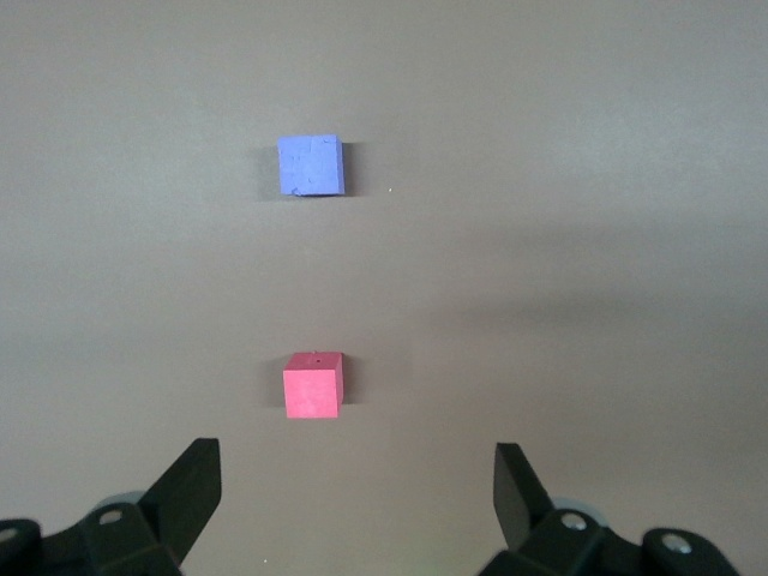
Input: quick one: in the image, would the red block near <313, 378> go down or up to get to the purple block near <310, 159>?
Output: up
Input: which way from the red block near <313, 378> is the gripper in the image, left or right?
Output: right
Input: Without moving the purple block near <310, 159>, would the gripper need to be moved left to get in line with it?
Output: yes
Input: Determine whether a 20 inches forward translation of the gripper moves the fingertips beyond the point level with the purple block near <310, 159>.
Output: yes
